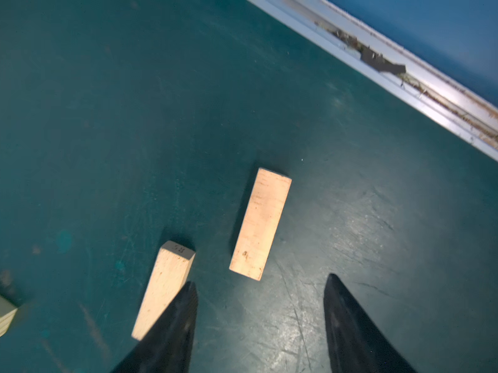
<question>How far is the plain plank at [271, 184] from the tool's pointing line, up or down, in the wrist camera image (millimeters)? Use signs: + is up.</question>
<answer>13</answer>
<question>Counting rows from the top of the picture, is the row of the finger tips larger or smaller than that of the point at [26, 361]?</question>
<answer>smaller</answer>
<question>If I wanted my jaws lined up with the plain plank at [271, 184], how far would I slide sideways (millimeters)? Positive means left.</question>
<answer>-16</answer>
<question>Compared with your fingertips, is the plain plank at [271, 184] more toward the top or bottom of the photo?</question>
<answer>top</answer>
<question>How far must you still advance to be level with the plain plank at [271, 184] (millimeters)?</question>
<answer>68</answer>
